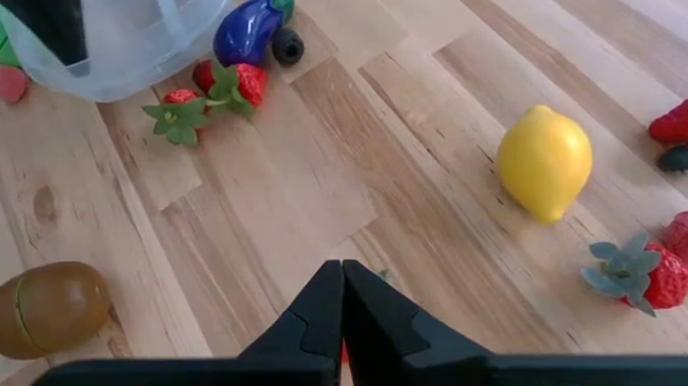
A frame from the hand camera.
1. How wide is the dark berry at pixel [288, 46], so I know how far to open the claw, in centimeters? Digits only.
2.5
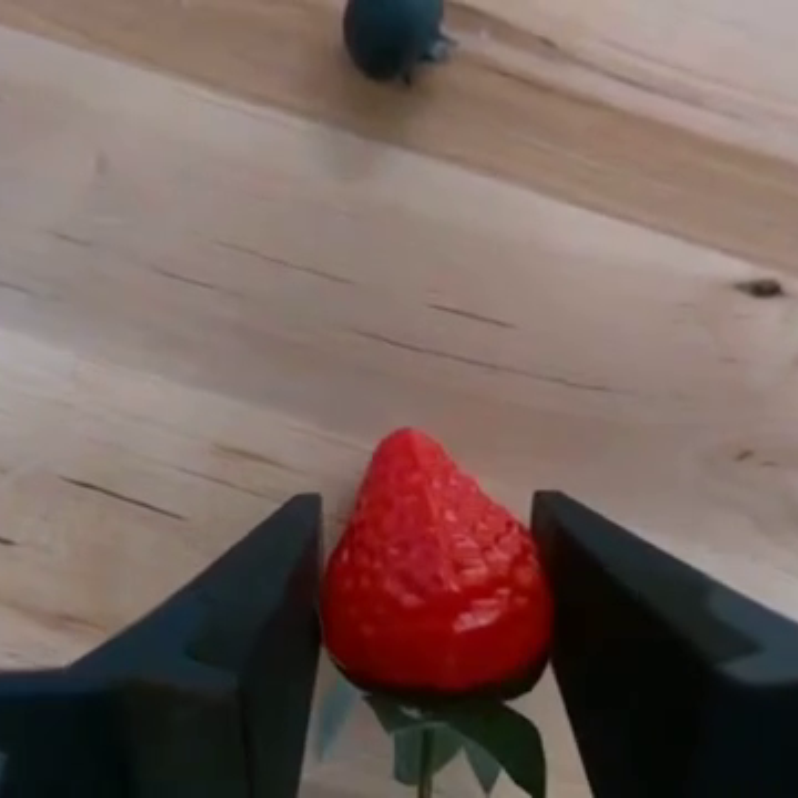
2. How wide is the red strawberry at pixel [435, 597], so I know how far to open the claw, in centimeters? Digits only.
2.7
